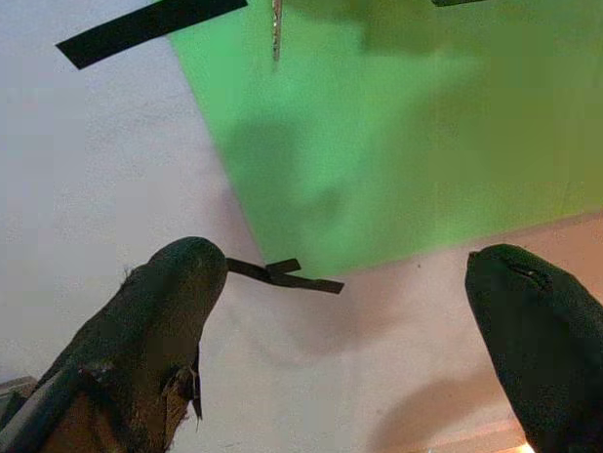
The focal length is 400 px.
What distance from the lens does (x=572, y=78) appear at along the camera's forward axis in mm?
289

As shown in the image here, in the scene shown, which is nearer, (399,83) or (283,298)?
(399,83)

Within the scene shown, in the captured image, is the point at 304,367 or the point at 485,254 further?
the point at 304,367

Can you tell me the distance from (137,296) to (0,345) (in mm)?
428

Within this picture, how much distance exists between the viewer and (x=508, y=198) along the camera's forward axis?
35.4 cm

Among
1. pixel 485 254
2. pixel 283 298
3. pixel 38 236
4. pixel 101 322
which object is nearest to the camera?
pixel 101 322

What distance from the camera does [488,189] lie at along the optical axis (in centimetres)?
34.5

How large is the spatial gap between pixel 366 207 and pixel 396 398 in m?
0.348

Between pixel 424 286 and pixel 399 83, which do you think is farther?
pixel 424 286

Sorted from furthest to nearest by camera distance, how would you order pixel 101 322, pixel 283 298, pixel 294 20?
pixel 283 298 > pixel 294 20 > pixel 101 322

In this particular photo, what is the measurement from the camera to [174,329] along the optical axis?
2.93 inches

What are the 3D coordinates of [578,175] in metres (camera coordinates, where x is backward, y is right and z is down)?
(-0.346, 0.244, -0.045)

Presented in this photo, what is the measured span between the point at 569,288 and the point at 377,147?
245 millimetres

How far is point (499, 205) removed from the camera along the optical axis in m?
0.357

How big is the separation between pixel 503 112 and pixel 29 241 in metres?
0.387

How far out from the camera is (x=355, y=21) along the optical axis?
24.7cm

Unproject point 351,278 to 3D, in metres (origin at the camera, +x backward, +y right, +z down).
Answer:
(-0.394, 0.050, 0.052)

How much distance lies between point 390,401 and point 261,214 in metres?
0.380

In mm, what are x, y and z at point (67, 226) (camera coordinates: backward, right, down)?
(-318, -186, 0)

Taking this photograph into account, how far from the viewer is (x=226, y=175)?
12.02 inches

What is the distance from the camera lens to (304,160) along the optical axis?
12.01 inches

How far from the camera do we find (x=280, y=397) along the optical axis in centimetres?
51.3

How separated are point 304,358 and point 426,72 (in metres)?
0.336
